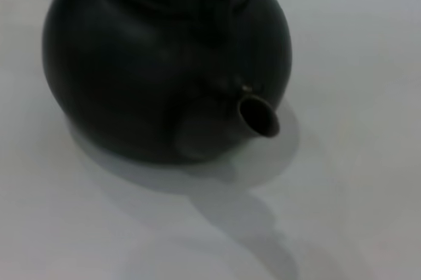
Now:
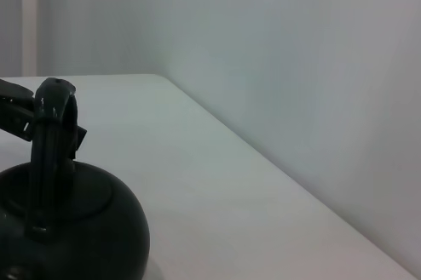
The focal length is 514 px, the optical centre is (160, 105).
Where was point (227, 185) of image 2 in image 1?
[349, 0]
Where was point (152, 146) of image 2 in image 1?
out of view
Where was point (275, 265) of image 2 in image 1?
[415, 91]
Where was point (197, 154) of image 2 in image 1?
out of view
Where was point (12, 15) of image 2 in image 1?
out of view
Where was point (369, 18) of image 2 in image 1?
out of view
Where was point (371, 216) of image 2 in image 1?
out of view
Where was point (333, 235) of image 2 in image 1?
out of view
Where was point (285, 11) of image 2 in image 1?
out of view
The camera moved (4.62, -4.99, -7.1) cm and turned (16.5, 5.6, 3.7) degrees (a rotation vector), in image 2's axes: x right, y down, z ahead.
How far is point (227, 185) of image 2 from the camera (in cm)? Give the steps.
Match in image 1: (349, 0)
Lens distortion: small
With the camera's turn undone = (349, 0) rotated by (-16.5, -5.6, -3.7) degrees = (288, 141)
Shift in x = 288 - 227 = 61 px
Pixels from centre = 288 - 160 = 128 px
Depth = (focal length × move right - pixels from centre × move ahead) / shift = (514 × 4.62 - 128 × (-7.1)) / 61 = (2374.68 - (-908.8)) / 61 = 3283.48 / 61 = 53.8 cm
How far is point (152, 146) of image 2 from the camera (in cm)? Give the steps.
Match in image 1: out of view, so can't triangulate
Estimated depth ≈ 60.4 cm
